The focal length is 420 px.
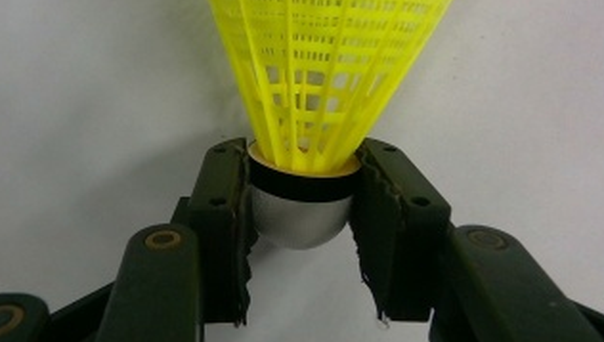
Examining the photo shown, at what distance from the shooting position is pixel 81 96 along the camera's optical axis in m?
0.101

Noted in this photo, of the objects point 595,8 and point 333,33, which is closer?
point 333,33

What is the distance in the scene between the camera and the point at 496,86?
0.124 meters

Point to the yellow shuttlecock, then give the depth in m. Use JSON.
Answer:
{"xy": [329, 37], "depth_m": 0.064}

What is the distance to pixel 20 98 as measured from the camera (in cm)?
9.8

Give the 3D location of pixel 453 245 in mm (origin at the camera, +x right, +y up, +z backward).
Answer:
(24, -12, -69)

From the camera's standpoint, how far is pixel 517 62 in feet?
0.405

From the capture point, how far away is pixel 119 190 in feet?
0.351

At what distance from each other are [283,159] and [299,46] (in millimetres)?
22

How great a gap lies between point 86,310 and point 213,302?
0.021 m

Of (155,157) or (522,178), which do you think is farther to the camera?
(522,178)

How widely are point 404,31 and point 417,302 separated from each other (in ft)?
0.152

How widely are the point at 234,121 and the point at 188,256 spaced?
0.056 m

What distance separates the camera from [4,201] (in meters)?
0.101

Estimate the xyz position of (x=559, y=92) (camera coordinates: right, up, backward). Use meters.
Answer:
(0.075, 0.023, -0.128)

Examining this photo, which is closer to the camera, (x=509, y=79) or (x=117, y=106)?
(x=117, y=106)

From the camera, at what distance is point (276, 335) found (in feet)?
0.404

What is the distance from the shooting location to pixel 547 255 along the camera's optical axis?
0.448 feet
